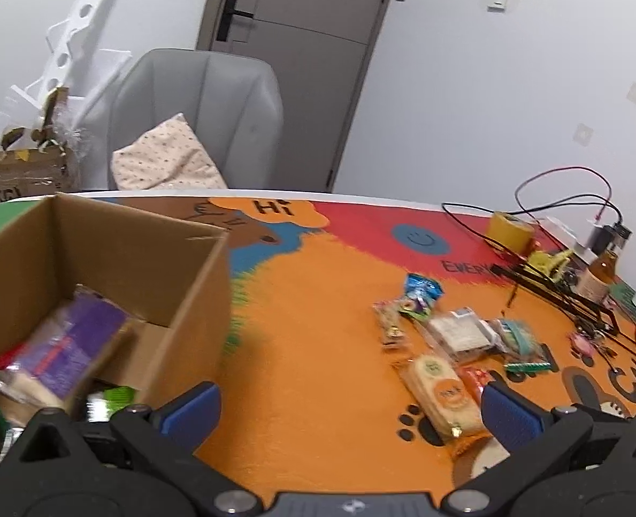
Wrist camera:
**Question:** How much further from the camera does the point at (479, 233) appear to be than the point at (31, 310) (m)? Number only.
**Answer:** 0.408

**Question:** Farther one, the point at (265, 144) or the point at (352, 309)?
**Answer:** point at (265, 144)

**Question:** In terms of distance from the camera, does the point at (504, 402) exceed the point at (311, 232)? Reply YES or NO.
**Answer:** NO.

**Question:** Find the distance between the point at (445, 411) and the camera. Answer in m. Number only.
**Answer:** 0.278

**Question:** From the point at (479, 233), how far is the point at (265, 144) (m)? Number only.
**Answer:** 0.619

